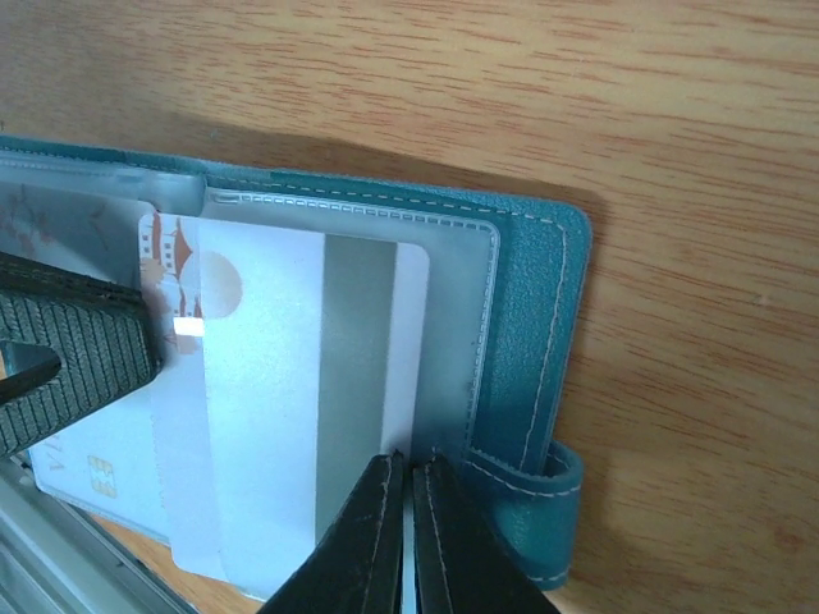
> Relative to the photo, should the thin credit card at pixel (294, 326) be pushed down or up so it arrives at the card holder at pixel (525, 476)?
down
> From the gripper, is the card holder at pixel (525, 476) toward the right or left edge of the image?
right
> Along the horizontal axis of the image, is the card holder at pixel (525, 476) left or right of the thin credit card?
right
